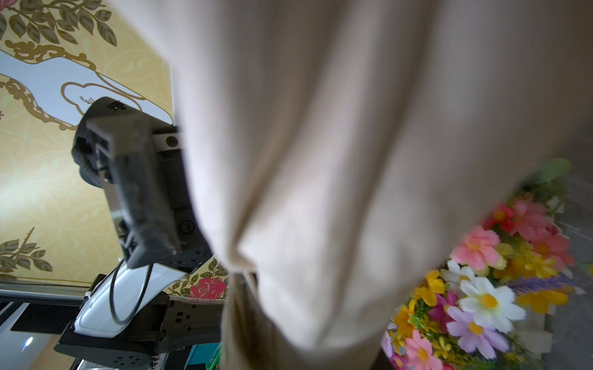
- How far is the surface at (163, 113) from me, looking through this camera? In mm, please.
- approximately 555 mm
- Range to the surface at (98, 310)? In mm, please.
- approximately 254 mm
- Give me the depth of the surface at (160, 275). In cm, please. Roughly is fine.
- approximately 22 cm
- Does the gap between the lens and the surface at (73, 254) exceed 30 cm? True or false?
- true
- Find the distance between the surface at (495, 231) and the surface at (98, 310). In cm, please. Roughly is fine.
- approximately 42 cm
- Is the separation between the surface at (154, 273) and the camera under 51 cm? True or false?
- true
